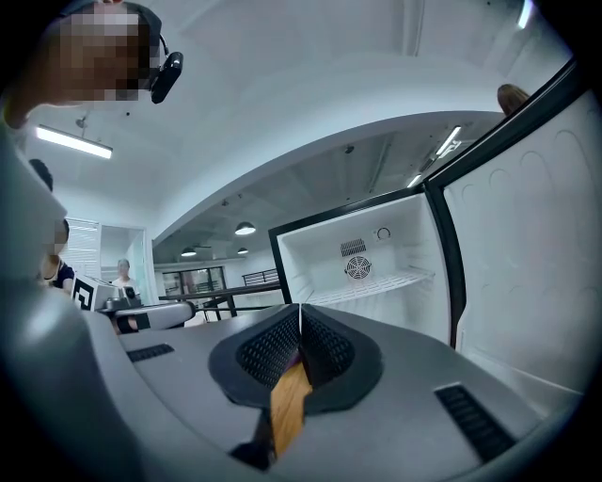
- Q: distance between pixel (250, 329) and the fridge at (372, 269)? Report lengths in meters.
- Approx. 0.495 meters
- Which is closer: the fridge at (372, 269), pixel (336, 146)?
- The fridge at (372, 269)
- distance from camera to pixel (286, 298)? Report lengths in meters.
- Approx. 0.338 meters
